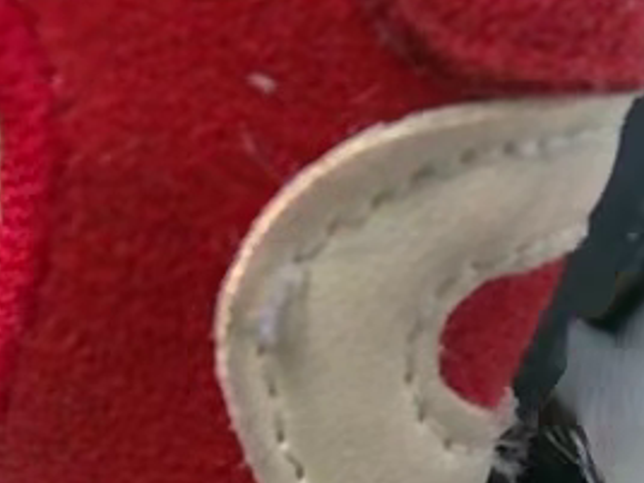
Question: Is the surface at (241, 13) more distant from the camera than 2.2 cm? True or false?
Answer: true

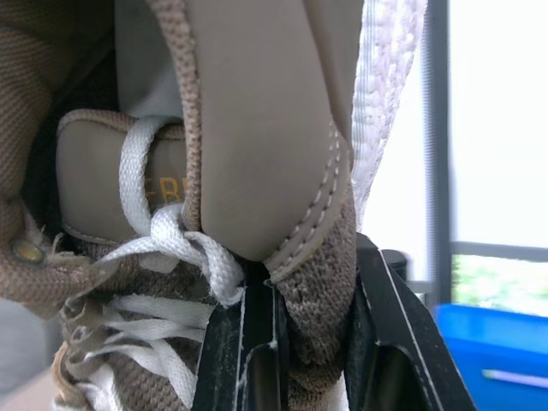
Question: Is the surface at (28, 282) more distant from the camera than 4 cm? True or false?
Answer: true

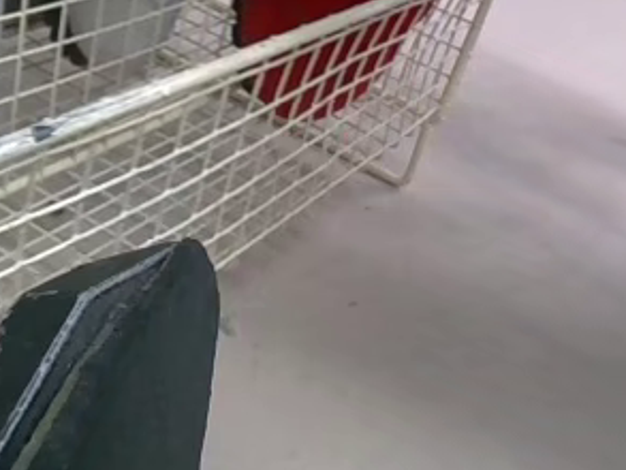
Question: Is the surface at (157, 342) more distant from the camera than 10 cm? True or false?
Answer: false

